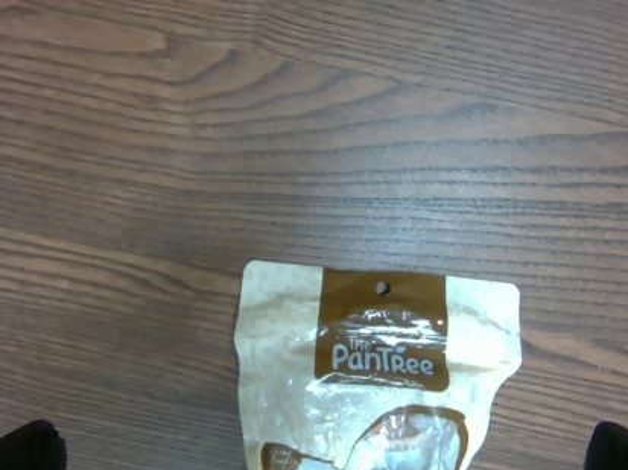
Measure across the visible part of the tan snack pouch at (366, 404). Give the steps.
Actual size ≈ 13.9 cm
Opposite edges: (241, 404), (490, 404)
Size in pixels = 490 − 241 = 249 px
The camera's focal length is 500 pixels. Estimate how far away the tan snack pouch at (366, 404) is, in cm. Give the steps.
Depth = focal length × actual size / size in pixels = 500 × 13.9 / 249 = 27.9 cm
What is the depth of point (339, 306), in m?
0.27
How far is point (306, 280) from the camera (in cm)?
27.4
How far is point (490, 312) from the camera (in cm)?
27.8
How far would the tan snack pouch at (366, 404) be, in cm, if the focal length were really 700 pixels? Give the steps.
Depth = focal length × actual size / size in pixels = 700 × 13.9 / 249 = 39.1 cm
